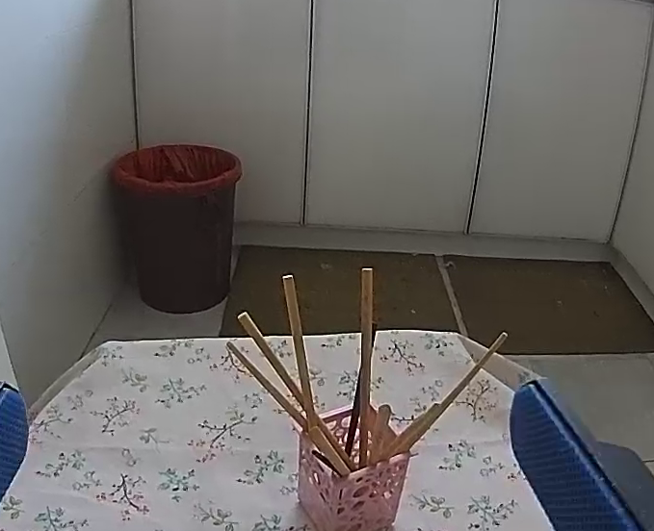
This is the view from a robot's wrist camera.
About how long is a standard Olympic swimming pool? A standard Olympic swimming pool is 50 metres long.
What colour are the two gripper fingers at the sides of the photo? The gripper fingers are blue.
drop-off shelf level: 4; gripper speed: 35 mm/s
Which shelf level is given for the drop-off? Level 4
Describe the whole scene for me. A perforated container full of thin sticks stands on a table covered with a floral cloth, with a gripper finger on either side. Behind the table, a lined bin stands in the corner near some pale panels, and brownish mats lie on the floor.
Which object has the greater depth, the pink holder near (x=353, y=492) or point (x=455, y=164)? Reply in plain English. Point (x=455, y=164) is deeper.
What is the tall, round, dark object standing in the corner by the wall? A trash bin
